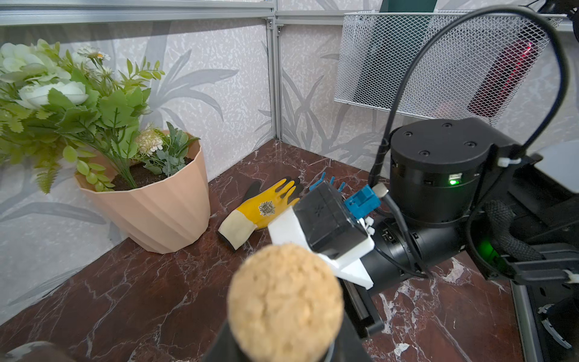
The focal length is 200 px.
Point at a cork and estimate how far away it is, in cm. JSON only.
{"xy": [284, 300], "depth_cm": 6.3}
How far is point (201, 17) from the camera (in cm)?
44.2
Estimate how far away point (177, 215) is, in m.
0.369
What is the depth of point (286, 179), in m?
0.555
